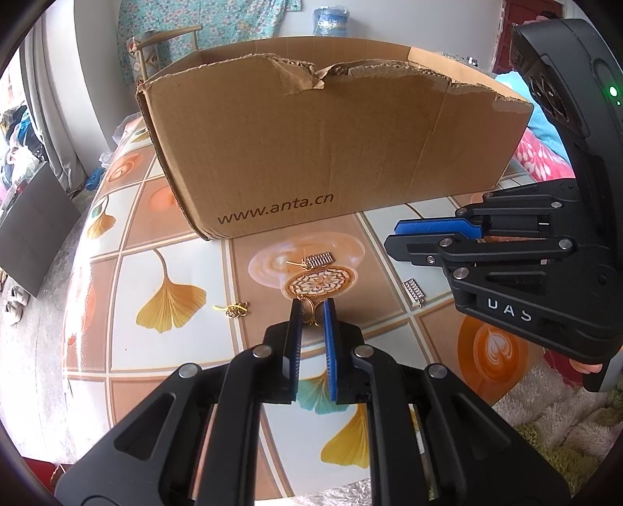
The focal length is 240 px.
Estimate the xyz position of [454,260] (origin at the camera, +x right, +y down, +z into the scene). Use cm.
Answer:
(6.5, 0.6, 9.6)

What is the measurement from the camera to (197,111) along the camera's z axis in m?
0.08

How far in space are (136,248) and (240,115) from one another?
139mm

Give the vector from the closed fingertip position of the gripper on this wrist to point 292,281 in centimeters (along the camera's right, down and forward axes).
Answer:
(-1.2, -1.4, 1.2)

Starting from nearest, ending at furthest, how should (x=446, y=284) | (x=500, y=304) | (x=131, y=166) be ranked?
(x=500, y=304) < (x=446, y=284) < (x=131, y=166)

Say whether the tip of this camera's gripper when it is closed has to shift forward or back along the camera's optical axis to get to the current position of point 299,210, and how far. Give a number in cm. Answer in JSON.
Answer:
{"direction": "forward", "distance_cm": 2.7}

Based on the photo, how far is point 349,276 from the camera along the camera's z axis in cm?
14.5

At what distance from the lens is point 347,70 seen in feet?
0.28

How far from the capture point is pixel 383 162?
0.14 m

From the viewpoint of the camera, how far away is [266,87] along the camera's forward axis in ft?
0.28

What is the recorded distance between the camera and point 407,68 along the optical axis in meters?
0.09

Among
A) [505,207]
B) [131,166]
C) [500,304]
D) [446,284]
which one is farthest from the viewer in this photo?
[131,166]

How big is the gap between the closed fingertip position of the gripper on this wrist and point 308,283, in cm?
1.8

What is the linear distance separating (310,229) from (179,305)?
10.2cm

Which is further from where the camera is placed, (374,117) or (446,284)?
(446,284)

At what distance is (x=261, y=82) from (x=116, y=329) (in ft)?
0.56

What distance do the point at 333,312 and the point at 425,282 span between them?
7.3cm

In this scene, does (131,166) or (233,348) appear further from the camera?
(131,166)

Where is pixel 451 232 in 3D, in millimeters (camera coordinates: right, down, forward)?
(74, -8, 112)

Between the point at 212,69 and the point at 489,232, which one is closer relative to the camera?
the point at 212,69

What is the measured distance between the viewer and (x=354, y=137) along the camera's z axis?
120mm

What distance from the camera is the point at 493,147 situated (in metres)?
0.15

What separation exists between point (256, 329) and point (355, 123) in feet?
0.41

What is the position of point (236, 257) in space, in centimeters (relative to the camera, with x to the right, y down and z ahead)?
(-5.0, 0.7, 15.1)

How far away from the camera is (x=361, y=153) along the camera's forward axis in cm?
13.1

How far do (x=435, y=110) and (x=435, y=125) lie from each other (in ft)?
0.04

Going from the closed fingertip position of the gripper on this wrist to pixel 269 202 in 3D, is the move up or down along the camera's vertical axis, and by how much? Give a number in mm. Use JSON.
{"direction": "up", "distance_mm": 62}
